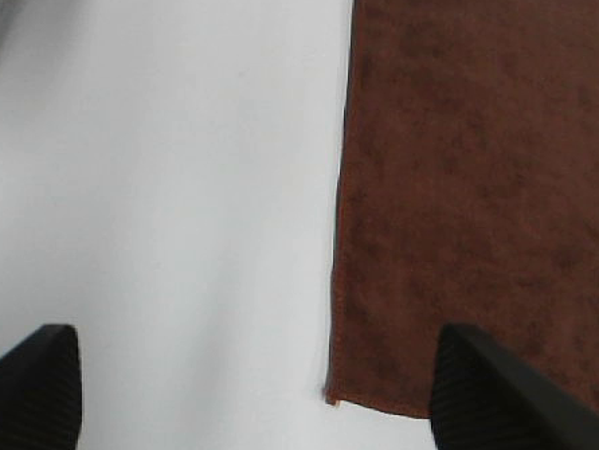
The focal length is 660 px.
The estimated depth of the spot at pixel <3, 73> from the camera is 0.28 metres.
The estimated depth of the spot at pixel <554, 156> from the camera is 0.44 metres.
The estimated depth of the spot at pixel <228, 447> from the camera is 0.29 metres.
